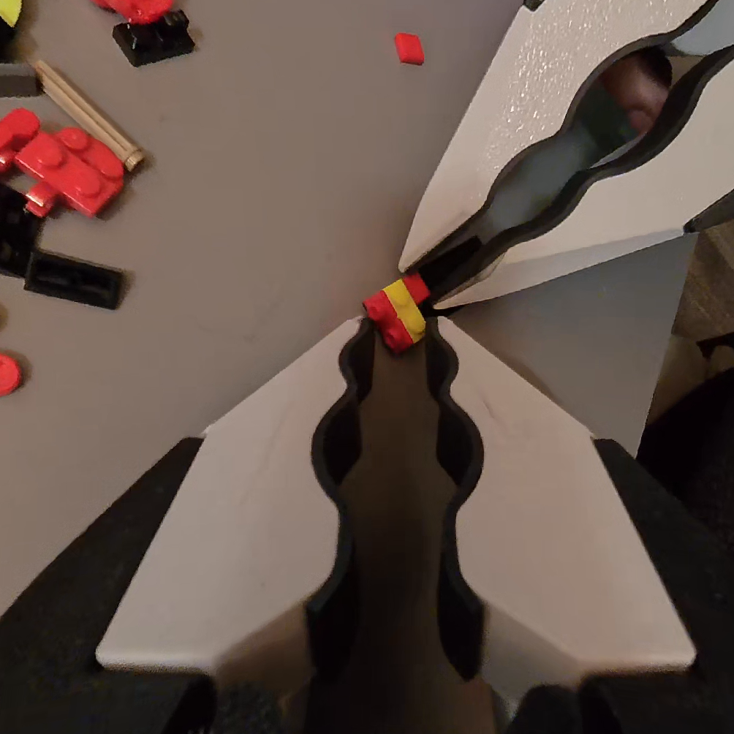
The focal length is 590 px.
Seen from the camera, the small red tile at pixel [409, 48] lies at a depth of 18 cm.
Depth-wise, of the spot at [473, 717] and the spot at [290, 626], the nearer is the spot at [290, 626].
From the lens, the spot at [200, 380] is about 13 cm away.
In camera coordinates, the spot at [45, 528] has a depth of 11 cm.
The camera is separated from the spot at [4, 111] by 12 cm.
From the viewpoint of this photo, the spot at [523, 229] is 15 cm away.
